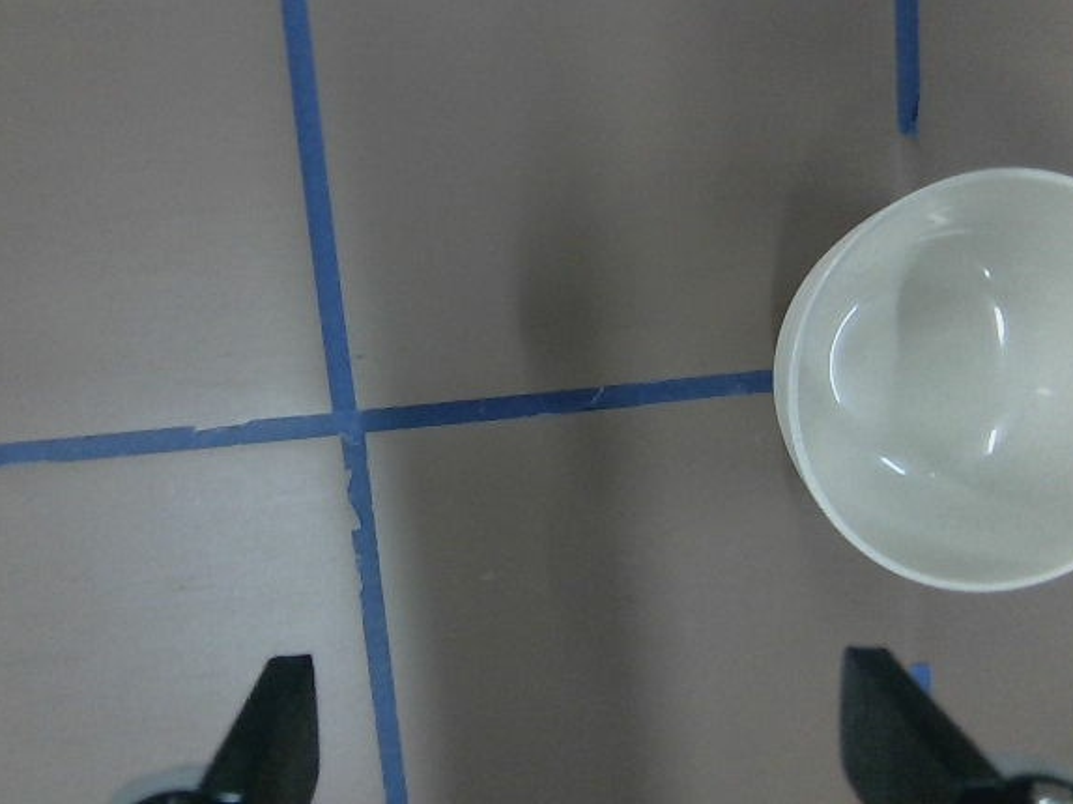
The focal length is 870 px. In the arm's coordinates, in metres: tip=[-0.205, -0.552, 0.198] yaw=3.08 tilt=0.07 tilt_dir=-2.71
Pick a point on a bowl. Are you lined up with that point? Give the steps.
Bowl: at (939, 346)
Where the gripper would land: (507, 456)
Error right in the picture ≈ 0.187 m
Error up in the picture ≈ 0.044 m
Picture right, in the arm's axes = (cos(yaw), sin(yaw)) = (cos(3.08), sin(3.08)) = (-0.998, 0.062)
Picture up, in the arm's axes = (-sin(yaw), cos(yaw)) = (-0.062, -0.998)
Move = error right × picture right + error up × picture up = 0.187 × (-0.998, 0.062) + 0.044 × (-0.062, -0.998) = (-0.189, -0.032) m
Target = tip + move = (-0.205, -0.552) + (-0.189, -0.032) = (-0.394, -0.584) m
Length of the move = √((-0.189)² + (-0.032)²) = 0.192 m
Lined up (within 0.02 m)? 0.192 ≥ 0.02, so no
